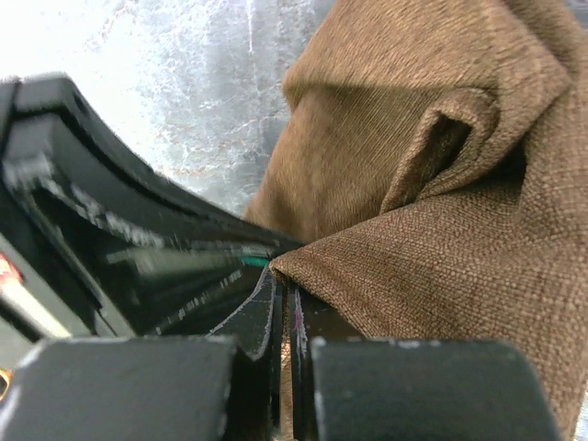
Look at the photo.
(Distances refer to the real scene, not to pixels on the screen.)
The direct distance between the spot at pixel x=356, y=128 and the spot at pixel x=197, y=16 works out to 9.4 cm.
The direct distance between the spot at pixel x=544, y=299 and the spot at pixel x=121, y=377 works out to 7.9 cm.
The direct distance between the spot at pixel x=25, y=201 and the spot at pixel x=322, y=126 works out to 9.6 cm.
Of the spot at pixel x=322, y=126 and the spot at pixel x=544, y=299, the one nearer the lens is the spot at pixel x=544, y=299.
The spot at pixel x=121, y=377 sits 3.2 cm from the camera.
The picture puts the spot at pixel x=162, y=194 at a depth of 12.2 cm.
